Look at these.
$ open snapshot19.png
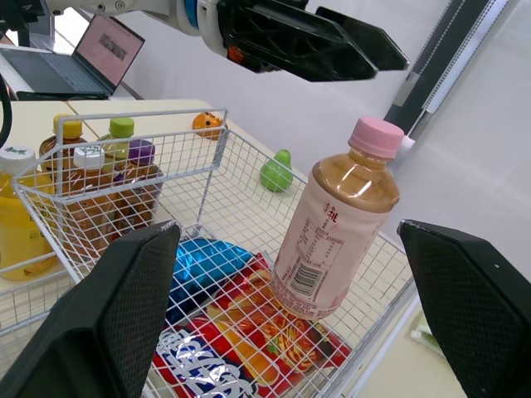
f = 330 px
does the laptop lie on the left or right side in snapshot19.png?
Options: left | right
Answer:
left
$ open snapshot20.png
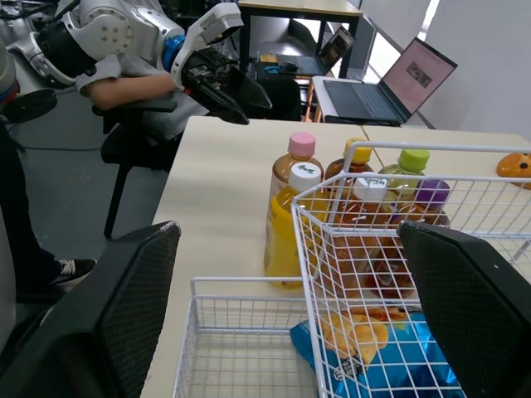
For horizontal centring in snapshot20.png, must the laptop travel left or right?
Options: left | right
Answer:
left
